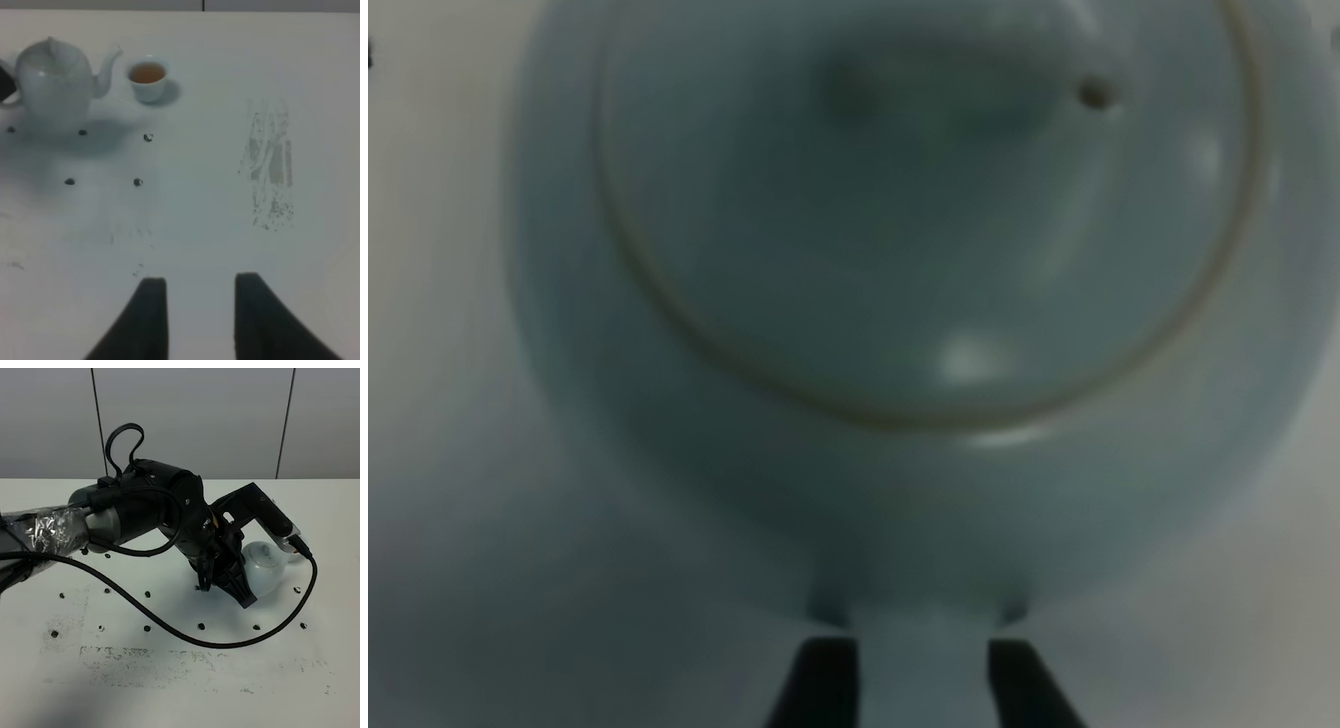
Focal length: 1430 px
- the surface at [1268, 717] to the surface at [1333, 530] straight line: 0.030 m
- measured depth of the surface at [1333, 530]: 0.220 m
- 3D distance between the surface at [523, 604] and the surface at [735, 689]: 0.035 m
- the surface at [549, 459] to the surface at [472, 357] straight line: 0.020 m
- depth reading for the surface at [472, 357]: 0.223 m
- lens-to-surface at [1268, 717] distance: 0.218 m
